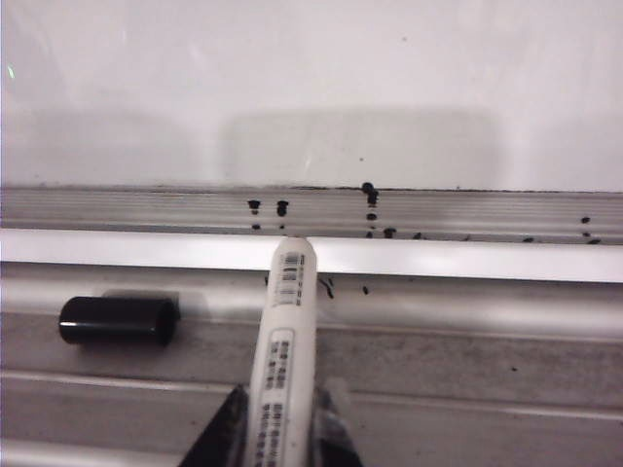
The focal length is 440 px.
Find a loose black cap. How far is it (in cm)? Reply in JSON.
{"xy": [120, 319], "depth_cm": 13.8}
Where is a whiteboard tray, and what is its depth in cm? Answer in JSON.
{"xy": [467, 257], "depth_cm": 14.1}
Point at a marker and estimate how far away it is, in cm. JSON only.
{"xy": [280, 361], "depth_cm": 9.8}
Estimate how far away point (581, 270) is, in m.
0.14
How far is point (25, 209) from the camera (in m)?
0.15
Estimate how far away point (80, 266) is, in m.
0.16
